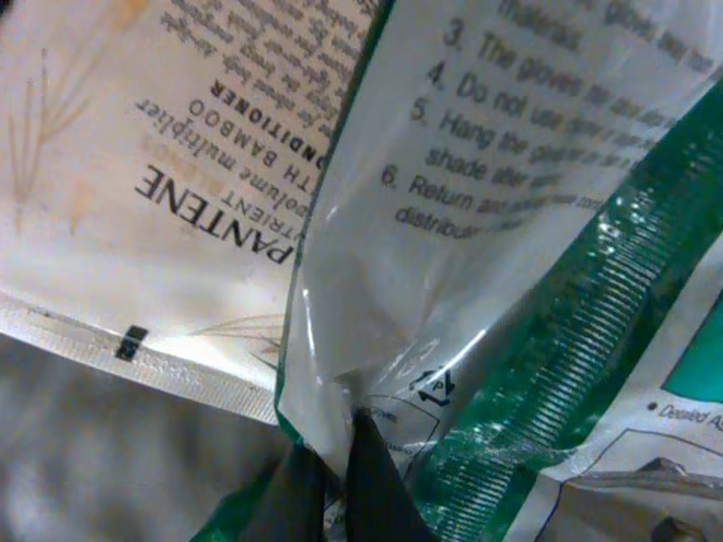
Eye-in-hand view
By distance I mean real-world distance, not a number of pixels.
The distance from pixel (582, 247) to pixel (229, 188) is six centimetres.
Behind pixel (711, 176), at a greater camera distance, sits pixel (133, 389), by three centimetres.
The camera sees pixel (582, 247) at a depth of nine centimetres.
Along the camera's viewing axis, pixel (362, 491) is seven centimetres out.
From the camera's viewpoint, the farther of pixel (668, 268) and pixel (229, 188) is pixel (668, 268).
The estimated distance from pixel (362, 491) to pixel (133, 389) is six centimetres.
In camera coordinates, pixel (259, 273) has a depth of seven centimetres.
